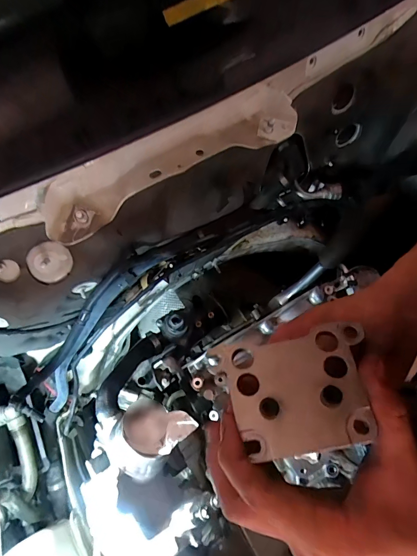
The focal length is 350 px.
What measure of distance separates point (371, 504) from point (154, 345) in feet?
1.334

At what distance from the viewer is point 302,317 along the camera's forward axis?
0.825 feet

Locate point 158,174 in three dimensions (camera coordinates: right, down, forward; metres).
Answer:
(-0.060, -0.123, 0.415)

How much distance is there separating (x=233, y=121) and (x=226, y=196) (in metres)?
0.107

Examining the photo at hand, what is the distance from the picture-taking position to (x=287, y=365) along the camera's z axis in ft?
0.626

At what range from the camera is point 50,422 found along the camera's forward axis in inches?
24.71

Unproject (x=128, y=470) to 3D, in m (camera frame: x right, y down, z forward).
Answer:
(-0.088, 0.212, 0.385)

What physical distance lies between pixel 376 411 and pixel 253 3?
0.787 m

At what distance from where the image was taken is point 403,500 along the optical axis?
0.170m

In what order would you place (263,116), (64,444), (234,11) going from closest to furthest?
(263,116)
(64,444)
(234,11)

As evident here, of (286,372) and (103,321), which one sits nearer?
(286,372)

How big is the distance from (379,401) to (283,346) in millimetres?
54

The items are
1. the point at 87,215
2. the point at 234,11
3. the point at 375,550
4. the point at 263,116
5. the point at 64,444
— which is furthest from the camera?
the point at 234,11

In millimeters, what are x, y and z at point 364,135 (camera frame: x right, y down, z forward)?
(277, -252, 617)

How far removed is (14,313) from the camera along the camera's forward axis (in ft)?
1.493

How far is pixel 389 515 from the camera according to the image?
167 millimetres

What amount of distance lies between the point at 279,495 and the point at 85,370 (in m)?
0.550

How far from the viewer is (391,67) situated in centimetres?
53.8

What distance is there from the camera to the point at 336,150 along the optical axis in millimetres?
631

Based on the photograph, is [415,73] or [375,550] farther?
[415,73]

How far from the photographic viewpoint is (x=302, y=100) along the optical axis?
1.640 ft

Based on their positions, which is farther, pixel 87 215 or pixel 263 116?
pixel 263 116

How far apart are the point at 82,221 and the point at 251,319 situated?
414 mm
